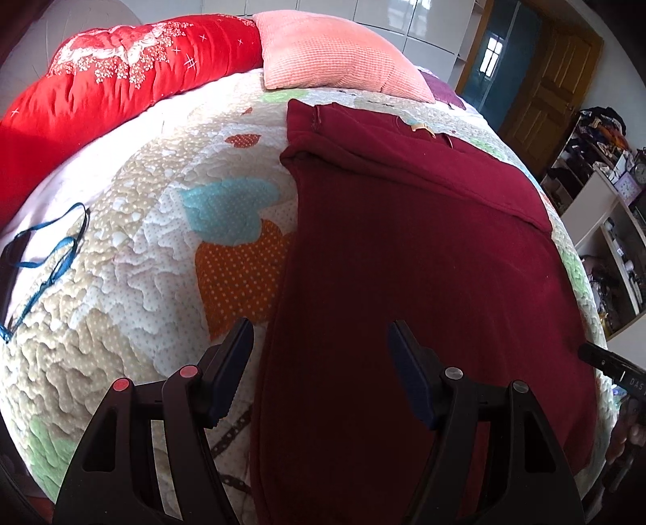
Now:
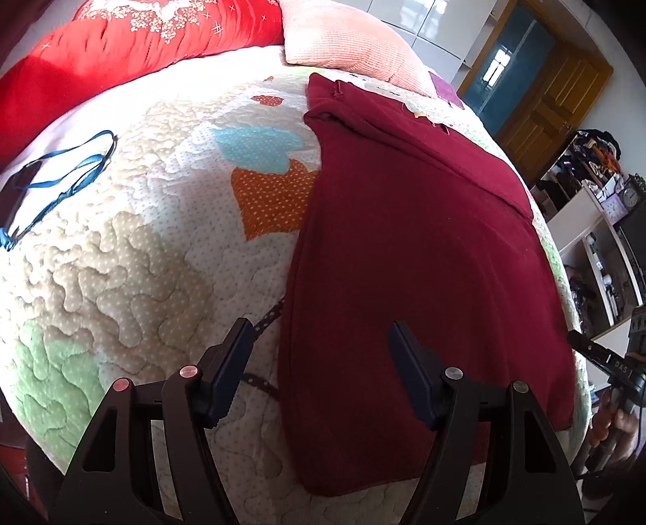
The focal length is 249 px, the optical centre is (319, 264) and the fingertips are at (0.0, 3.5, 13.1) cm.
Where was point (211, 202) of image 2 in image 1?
[174, 294]
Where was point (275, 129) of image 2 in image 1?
[248, 179]
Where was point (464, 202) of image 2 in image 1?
[471, 232]
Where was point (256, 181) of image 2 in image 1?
[222, 259]
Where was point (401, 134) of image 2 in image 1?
[394, 161]
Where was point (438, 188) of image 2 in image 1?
[441, 224]
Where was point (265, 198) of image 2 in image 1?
[231, 282]
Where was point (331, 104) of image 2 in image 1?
[306, 140]
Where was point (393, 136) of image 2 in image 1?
[385, 165]
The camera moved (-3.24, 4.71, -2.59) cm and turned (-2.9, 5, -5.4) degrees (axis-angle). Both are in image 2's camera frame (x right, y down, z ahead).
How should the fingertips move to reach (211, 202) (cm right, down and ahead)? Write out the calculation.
Same point in image 1: (174, 294)
Lens distortion: too large to triangulate
Depth: about 16.1 cm
Right of the camera: about -7.6 cm
Down from the camera: about -4.4 cm
Offset = (right, down, depth) - fingertips = (-7.6, -4.4, 16.1) - (0.0, 3.5, 13.1) = (-7.6, -7.9, 3.0) cm
Is that point where the fingertips would close? no
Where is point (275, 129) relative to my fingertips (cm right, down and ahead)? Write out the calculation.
Same point in image 1: (248, 179)
Lens distortion: significant, but it mostly cancels in the depth
Corrected for the turn = (248, 179) rotated by (2.9, -5, 5.4) degrees = (232, 154)
Parallax in x = 232 - 275 = -43 px
Pixels from centre = 232 - 319 = -87 px
Depth = (focal length * move right - pixels from centre * move ahead) / parallax = (249 * (-3.24) - (-87) * (-2.59)) / (-43) = (-806.76 - 225.33) / (-43) = -1032.09 / (-43) = 24.0 cm
Right of the camera: about -4.8 cm
Down from the camera: about -14.8 cm
Offset = (right, down, depth) - fingertips = (-4.8, -14.8, 24.0) - (0.0, 3.5, 13.1) = (-4.8, -18.3, 10.9) cm
Is that point where the fingertips would close? no
